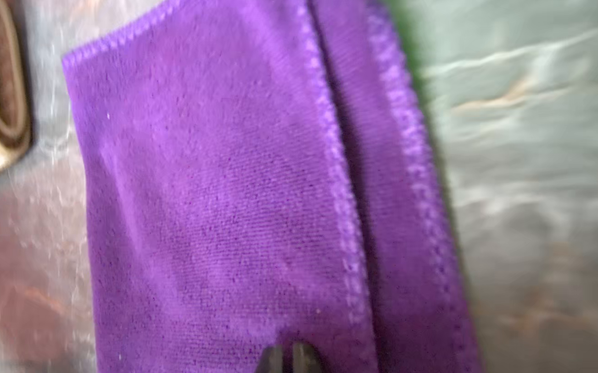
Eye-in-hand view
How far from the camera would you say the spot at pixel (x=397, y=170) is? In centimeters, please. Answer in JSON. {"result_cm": 8.4}
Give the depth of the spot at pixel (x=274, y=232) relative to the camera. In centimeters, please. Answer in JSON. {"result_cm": 9.8}
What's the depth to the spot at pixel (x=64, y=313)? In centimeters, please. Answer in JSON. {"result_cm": 17.5}
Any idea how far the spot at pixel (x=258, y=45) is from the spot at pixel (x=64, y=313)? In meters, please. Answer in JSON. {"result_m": 0.185}
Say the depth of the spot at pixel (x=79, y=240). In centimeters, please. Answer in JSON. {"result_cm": 16.7}
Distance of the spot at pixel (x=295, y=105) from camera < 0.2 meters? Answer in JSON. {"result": true}
